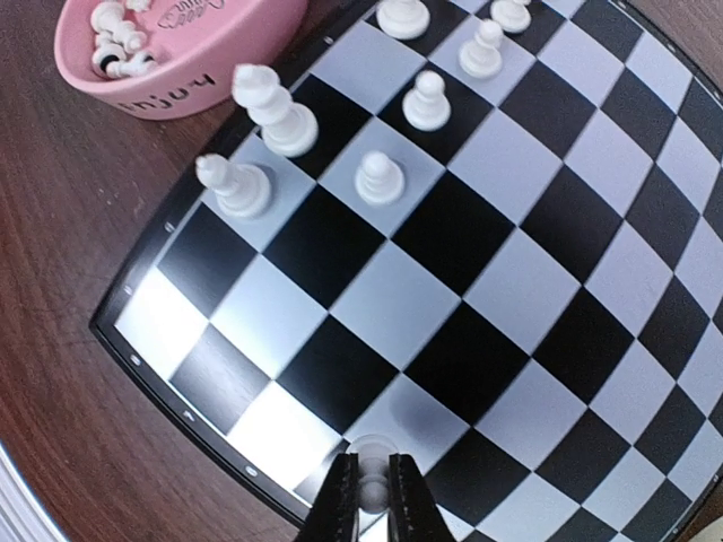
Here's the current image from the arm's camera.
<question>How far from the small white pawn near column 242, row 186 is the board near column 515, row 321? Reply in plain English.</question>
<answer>Estimated: 101 mm.</answer>
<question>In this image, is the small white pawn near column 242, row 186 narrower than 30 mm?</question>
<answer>yes</answer>
